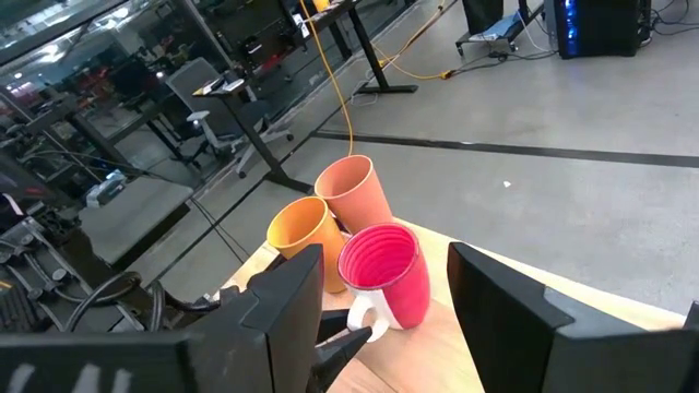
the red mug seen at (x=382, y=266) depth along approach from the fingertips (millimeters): 214
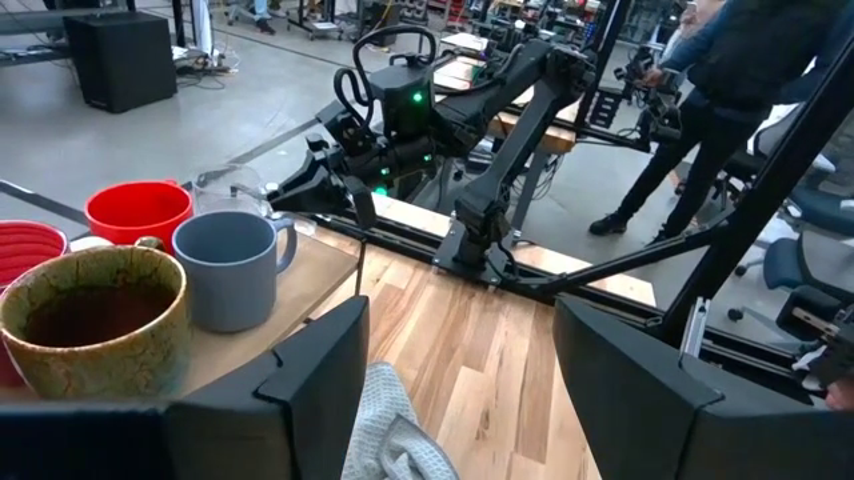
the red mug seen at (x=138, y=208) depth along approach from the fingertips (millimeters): 307
